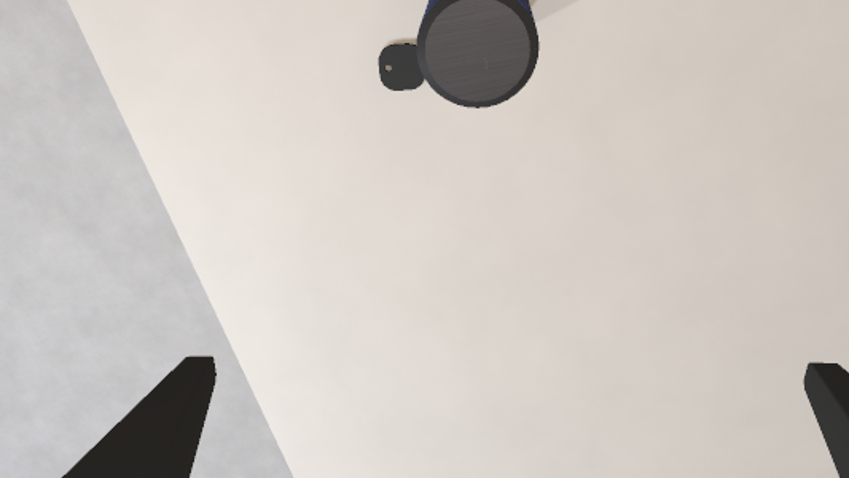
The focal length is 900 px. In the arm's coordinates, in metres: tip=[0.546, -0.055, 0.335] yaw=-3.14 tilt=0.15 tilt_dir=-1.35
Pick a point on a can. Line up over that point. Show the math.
Can: pixel (478, 32)
Going straight down, the gripper lands at: (493, 50)
Gap right in the picture: about -0.007 m
Gap up in the picture: about 0.008 m
Picture right, in the arm's axes = (cos(yaw), sin(yaw)) = (cos(-3.14), sin(-3.14)) = (-1.000, -0.002)
Picture up, in the arm's axes = (-sin(yaw), cos(yaw)) = (0.002, -1.000)
Move = gap right * picture right + gap up * picture up = -0.007 * (-1.000, -0.002) + 0.008 * (0.002, -1.000) = (0.007, -0.008) m
New position = tip + move = (0.546, -0.055) + (0.007, -0.008) = (0.553, -0.063) m
Length of the move = sqrt(0.007^2 + (-0.008)^2) = 0.011 m
Lined up before the move (within 0.02 m)? 0.011 < 0.02, so yes
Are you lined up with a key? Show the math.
Key: pixel (400, 67)
Going straight down, the gripper lands at: (493, 50)
Gap right in the picture: about -0.052 m
Gap up in the picture: about -0.039 m
Picture right, in the arm's axes = (cos(yaw), sin(yaw)) = (cos(-3.14), sin(-3.14)) = (-1.000, -0.002)
Picture up, in the arm's axes = (-sin(yaw), cos(yaw)) = (0.002, -1.000)
Move = gap right * picture right + gap up * picture up = -0.052 * (-1.000, -0.002) + (-0.039) * (0.002, -1.000) = (0.052, 0.039) m
New position = tip + move = (0.546, -0.055) + (0.052, 0.039) = (0.598, -0.016) m
Length of the move = sqrt(0.052^2 + 0.039^2) = 0.065 m
Lined up (within 0.02 m)? 0.065 >= 0.02, so no
